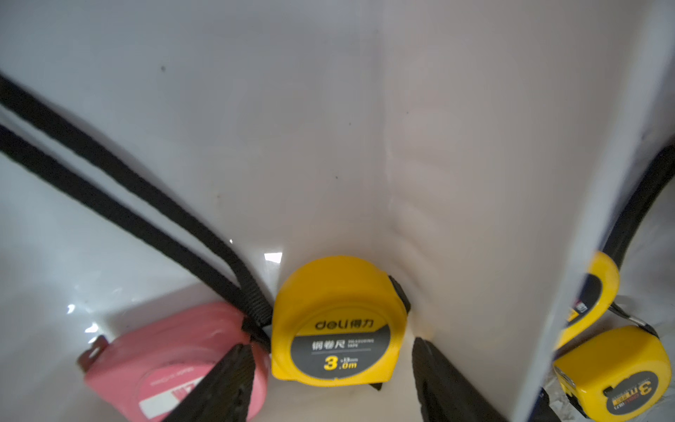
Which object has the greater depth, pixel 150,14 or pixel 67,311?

Pixel 67,311

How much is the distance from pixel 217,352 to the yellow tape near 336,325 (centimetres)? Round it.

Roughly 5 cm

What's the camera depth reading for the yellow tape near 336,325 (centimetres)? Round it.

Roughly 8 cm

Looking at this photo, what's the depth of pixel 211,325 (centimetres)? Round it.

Roughly 10 cm

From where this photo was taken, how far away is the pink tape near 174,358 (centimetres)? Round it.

Roughly 9 cm

